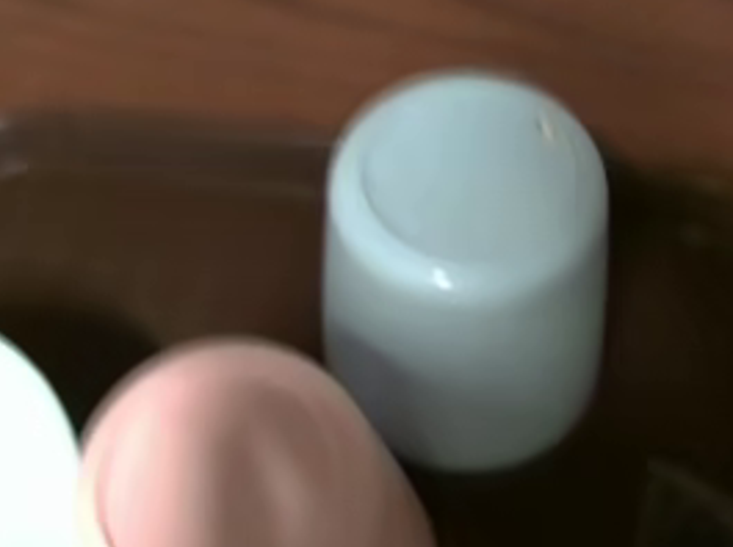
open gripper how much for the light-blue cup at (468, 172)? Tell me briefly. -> Around 0.059 m across.
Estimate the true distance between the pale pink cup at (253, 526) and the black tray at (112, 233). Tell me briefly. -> roughly 0.154 m
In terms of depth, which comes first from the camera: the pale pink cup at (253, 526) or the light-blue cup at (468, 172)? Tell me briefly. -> The pale pink cup is the nearer one.
